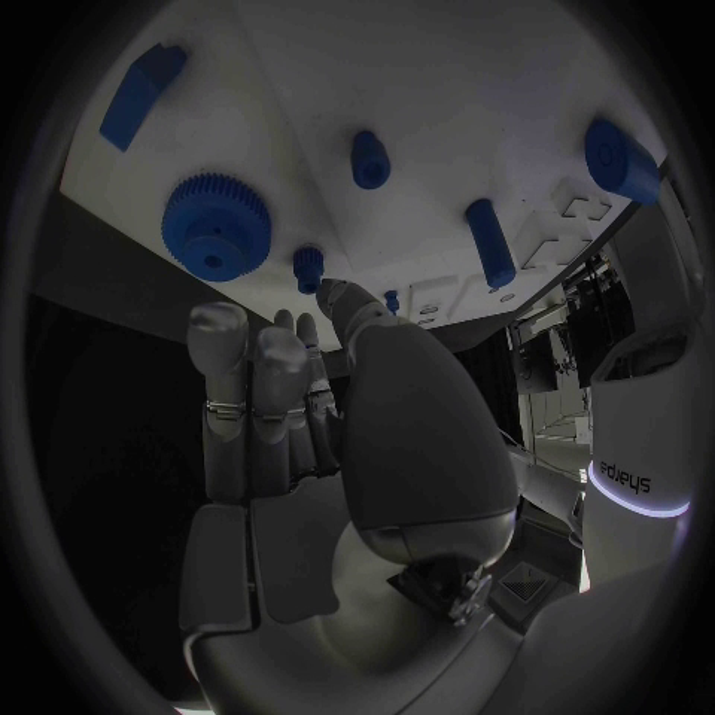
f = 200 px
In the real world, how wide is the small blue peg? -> 0.020 m
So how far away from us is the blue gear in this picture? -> 0.072 m
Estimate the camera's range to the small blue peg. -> 0.123 m
